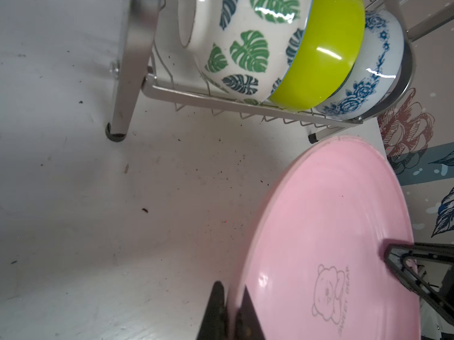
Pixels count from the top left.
[request] If the camera pans left, will the small bear drawing @ <327, 307> drift toward the middle of the frame?
[reply] no
[request] During a left-to-right gripper sweep in the camera's view, is the small bear drawing @ <327, 307> reached before or after the gripper's present spot?
[reply] after
[request] Which image direction, right or left, takes a centred tool toward the blue-patterned bowl @ <365, 86>?
[reply] right
